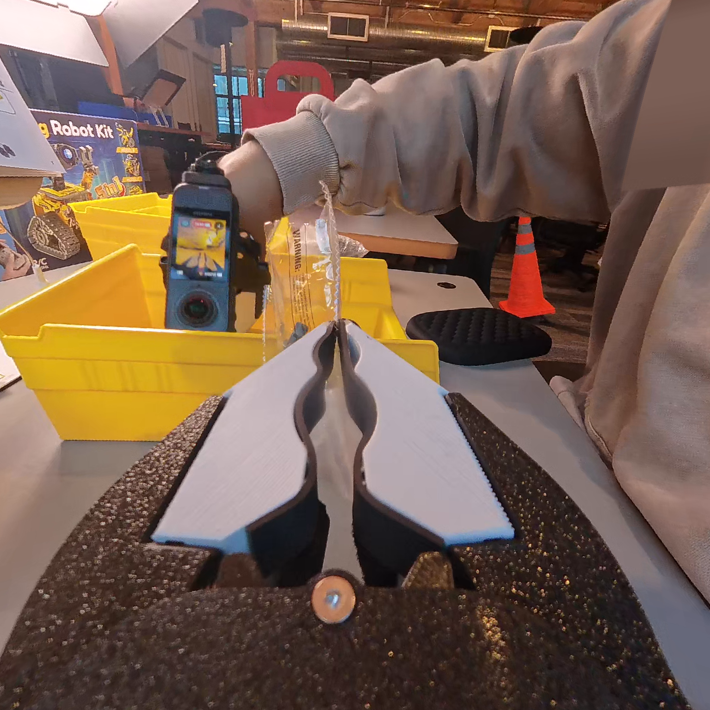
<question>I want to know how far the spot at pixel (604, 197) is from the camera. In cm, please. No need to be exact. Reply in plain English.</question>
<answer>The range from the camera to the spot at pixel (604, 197) is 37 cm.</answer>
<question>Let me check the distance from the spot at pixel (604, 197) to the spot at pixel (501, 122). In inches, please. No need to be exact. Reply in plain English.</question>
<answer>The distance of the spot at pixel (604, 197) from the spot at pixel (501, 122) is about 5 in.</answer>
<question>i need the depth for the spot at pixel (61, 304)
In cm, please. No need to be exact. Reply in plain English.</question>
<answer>From the lens, the spot at pixel (61, 304) is about 28 cm away.</answer>
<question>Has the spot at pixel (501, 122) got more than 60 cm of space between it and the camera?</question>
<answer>no</answer>
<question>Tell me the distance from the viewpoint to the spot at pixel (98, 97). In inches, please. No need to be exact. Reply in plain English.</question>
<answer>Seen from the camera, the spot at pixel (98, 97) lies at a depth of 25 in.</answer>
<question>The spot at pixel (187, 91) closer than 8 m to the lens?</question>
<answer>yes</answer>
